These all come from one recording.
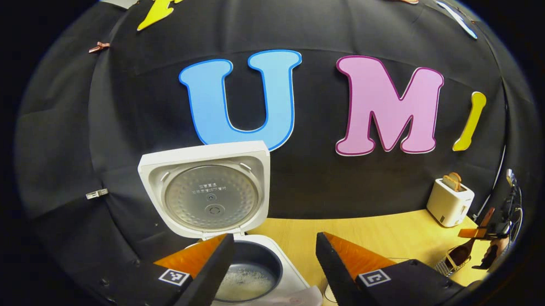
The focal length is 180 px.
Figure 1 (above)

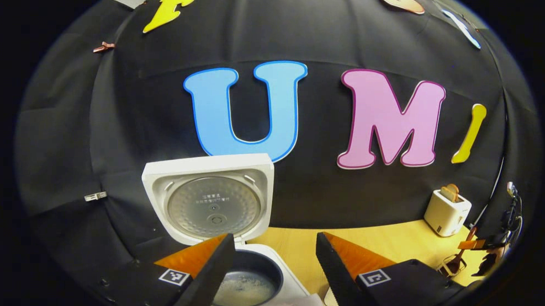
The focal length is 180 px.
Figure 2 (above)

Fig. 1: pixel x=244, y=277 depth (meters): 0.337
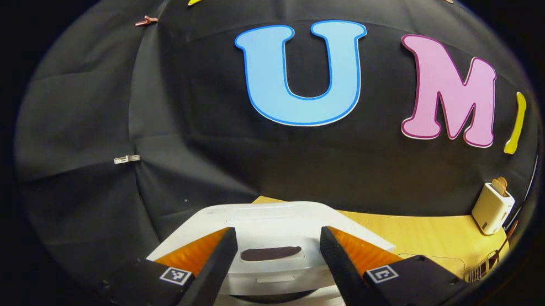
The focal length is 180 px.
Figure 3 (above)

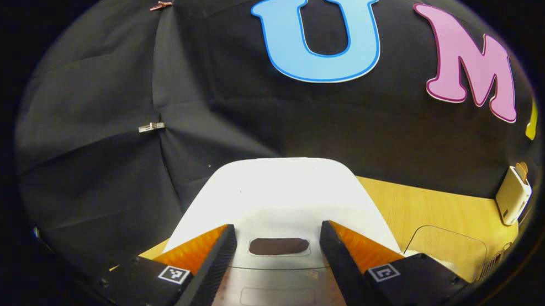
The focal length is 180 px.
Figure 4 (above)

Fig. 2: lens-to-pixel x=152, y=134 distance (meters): 0.501
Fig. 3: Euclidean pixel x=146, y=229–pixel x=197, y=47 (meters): 0.790
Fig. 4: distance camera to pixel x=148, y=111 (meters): 0.537
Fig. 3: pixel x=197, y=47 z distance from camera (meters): 0.433
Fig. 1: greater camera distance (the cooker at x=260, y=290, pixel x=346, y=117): pixel x=346, y=117
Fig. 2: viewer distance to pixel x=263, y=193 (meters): 0.338
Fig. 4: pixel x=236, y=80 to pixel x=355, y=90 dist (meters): 0.357
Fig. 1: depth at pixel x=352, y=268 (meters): 0.075
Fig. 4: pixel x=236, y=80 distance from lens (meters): 0.510
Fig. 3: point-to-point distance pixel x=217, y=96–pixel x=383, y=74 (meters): 0.447
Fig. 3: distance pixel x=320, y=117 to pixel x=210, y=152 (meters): 0.400
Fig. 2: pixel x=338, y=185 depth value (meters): 0.500
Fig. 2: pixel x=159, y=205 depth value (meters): 0.264
